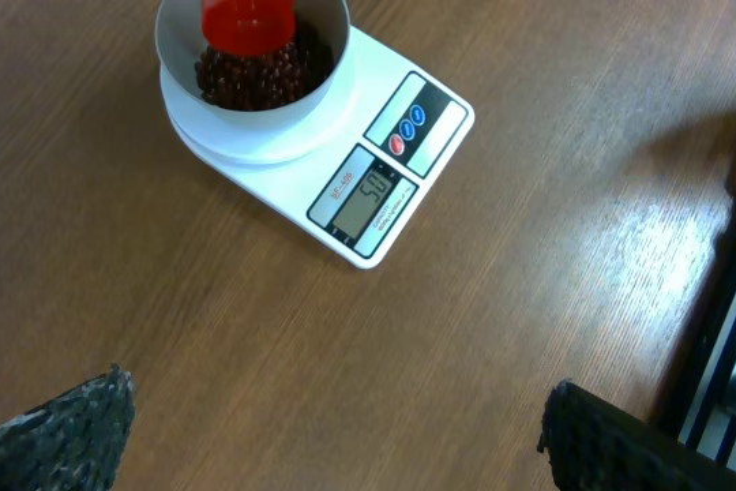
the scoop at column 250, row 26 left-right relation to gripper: left
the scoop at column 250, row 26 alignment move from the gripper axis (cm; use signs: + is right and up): (-5.7, 7.4)
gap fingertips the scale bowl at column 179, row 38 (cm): 27.9
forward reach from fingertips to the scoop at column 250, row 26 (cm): 22.3
